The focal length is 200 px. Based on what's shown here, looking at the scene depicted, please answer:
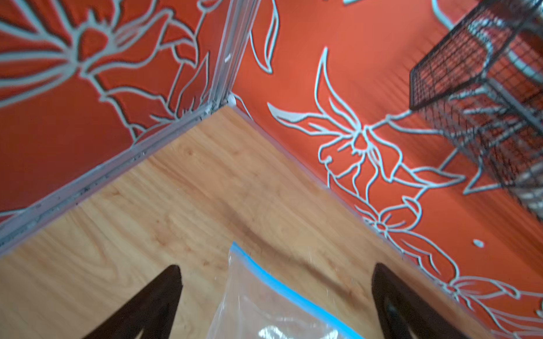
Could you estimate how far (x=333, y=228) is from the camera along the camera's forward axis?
0.427 m

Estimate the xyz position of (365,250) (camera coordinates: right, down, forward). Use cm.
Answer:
(21.1, 16.8, 43.8)

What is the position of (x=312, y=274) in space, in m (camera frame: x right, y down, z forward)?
(0.074, 0.175, 0.358)

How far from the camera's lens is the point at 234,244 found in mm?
305

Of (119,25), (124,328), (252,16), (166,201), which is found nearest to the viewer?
(124,328)

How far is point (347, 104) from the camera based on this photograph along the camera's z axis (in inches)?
14.46

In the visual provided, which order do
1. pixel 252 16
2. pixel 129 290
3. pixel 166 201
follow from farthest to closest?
pixel 252 16, pixel 166 201, pixel 129 290

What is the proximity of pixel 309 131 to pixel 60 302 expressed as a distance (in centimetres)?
44.1

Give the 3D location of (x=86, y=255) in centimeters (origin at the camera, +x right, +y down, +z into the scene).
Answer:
(-22.5, 9.8, 24.7)

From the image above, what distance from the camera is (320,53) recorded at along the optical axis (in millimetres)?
340

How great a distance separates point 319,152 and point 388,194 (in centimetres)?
17.6

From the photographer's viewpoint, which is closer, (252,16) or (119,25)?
(119,25)

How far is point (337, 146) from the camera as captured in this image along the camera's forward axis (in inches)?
16.88

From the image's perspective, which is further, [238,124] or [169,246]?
[238,124]

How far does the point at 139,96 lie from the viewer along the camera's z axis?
30.7 cm

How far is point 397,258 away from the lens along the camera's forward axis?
0.468 m

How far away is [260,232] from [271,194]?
0.254 feet

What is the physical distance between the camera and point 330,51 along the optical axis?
0.331 metres

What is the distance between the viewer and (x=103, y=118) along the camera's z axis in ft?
0.916

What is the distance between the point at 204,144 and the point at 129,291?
0.238 m

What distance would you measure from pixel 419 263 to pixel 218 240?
1.683ft

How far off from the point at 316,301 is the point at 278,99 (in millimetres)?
374

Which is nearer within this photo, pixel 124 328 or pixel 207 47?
pixel 124 328
